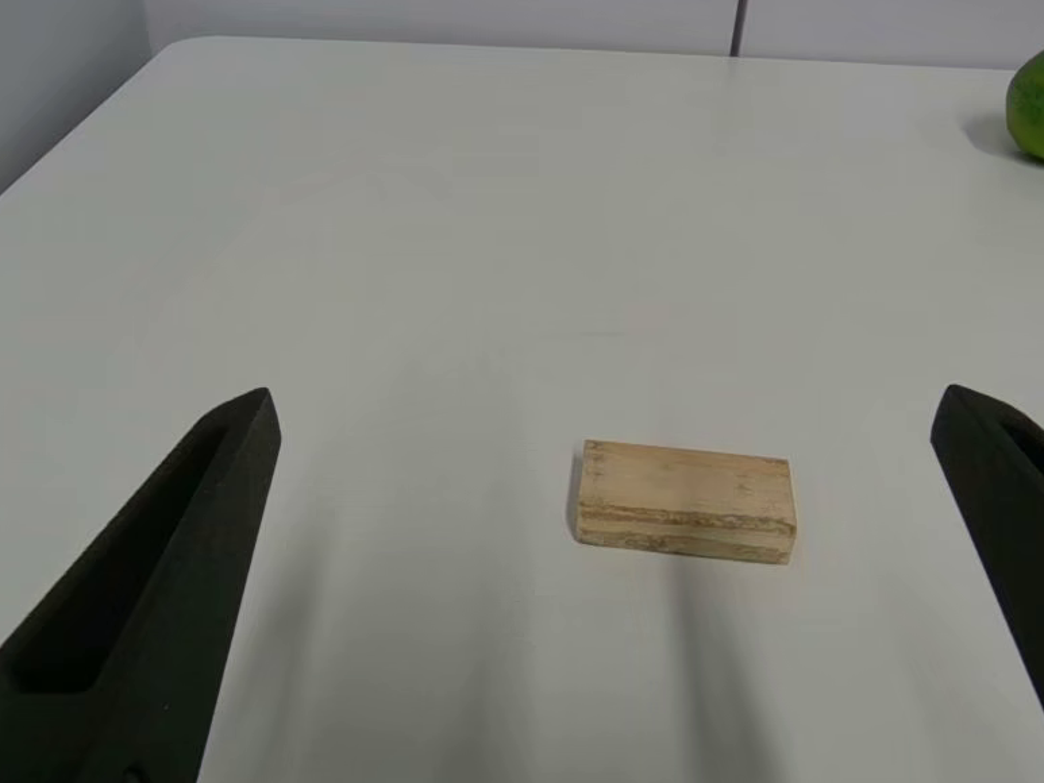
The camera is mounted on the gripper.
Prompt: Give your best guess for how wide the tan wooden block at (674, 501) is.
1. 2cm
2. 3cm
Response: 2

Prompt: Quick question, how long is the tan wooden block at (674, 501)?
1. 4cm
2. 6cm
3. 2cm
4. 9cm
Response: 2

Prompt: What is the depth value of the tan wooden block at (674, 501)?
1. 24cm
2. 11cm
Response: 1

